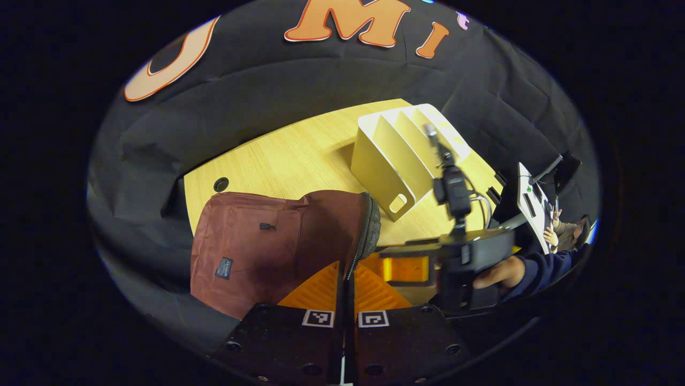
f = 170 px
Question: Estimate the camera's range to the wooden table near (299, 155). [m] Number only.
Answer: 0.535

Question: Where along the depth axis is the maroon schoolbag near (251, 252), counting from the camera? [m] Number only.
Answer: 0.290

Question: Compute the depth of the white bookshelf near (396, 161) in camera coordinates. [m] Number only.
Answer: 0.451

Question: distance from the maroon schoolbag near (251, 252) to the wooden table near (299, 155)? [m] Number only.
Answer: 0.372

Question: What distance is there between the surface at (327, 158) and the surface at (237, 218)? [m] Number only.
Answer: 0.345

